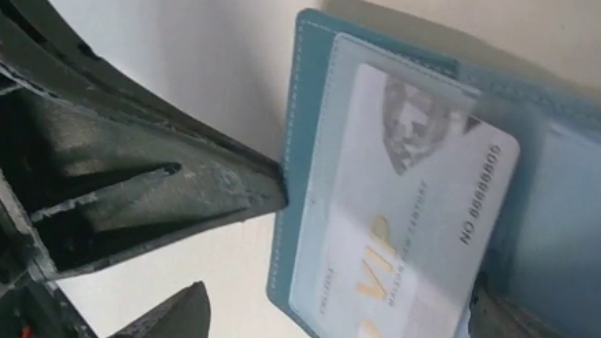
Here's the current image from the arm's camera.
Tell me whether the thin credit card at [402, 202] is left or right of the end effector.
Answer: right
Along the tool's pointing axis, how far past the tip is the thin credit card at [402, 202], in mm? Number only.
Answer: 23
